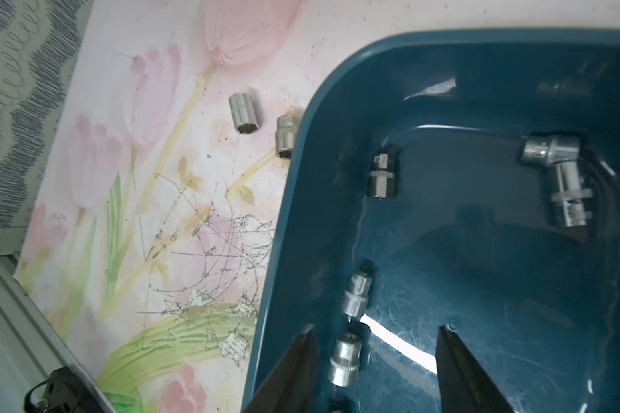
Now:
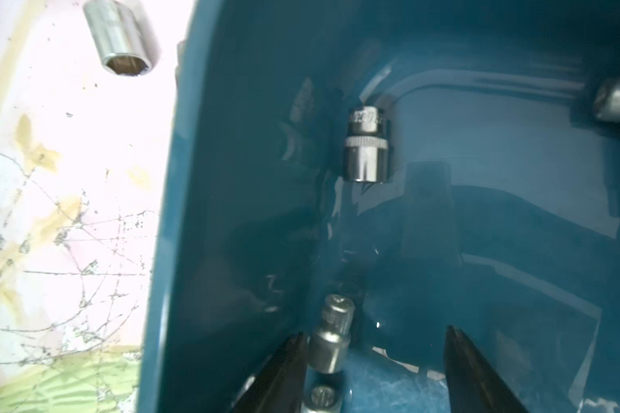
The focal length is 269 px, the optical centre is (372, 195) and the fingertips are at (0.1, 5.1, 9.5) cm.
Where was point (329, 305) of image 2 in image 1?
[355, 274]
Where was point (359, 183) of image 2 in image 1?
[376, 198]
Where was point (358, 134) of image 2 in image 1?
[376, 169]
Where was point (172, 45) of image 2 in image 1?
[273, 117]
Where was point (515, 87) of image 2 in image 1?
[473, 140]
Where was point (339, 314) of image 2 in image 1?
[360, 280]
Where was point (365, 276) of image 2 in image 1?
[379, 258]
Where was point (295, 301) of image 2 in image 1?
[334, 271]
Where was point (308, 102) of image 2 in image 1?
[347, 152]
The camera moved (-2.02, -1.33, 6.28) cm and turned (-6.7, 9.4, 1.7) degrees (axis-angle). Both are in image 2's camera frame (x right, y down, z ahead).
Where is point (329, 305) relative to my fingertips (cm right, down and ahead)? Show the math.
Same point in image 1: (355, 274)
Lens distortion: small
Without the rotation = (355, 274) rotated by (6.7, -9.4, -1.7) degrees = (313, 243)
Parallax in y = 243 - 305 = -62 px
Pixels from centre = 243 - 195 = 48 px
Depth = (focal length * move down - pixels from centre * move ahead) / parallax = (269 * (-1.33) - 48 * 6.28) / (-62) = (-357.77 - 301.44) / (-62) = -659.21 / (-62) = 10.6 cm
Right of the camera: about -1.7 cm
Down from the camera: about 4.0 cm
From the fingertips = (right, down, depth) - fingertips = (-1.7, 4.0, 10.6) - (0.1, 5.1, 9.5) = (-1.8, -1.1, 1.1) cm
Between the fingers? maybe
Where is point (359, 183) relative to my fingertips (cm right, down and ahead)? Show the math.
Same point in image 1: (376, 198)
Lens distortion: small
Without the rotation = (376, 198) rotated by (6.7, -9.4, -1.7) degrees = (331, 167)
Parallax in x = 331 - 359 = -28 px
Pixels from centre = 331 - 372 = -41 px
Depth = (focal length * move right - pixels from centre * move ahead) / parallax = (269 * (-2.02) - (-41) * 6.28) / (-28) = (-543.38 - (-257.48)) / (-28) = -285.9 / (-28) = 10.2 cm
Right of the camera = (x - centre x) * depth / focal length = (359 - 372) * 10.2 / 269 = -0.5 cm
Down from the camera = (y - centre y) * depth / focal length = (183 - 195) * 10.2 / 269 = -0.5 cm
From the fingertips = (right, down, depth) - fingertips = (-0.5, -0.5, 10.2) - (0.1, 5.1, 9.5) = (-0.6, -5.6, 0.7) cm
Between the fingers? no
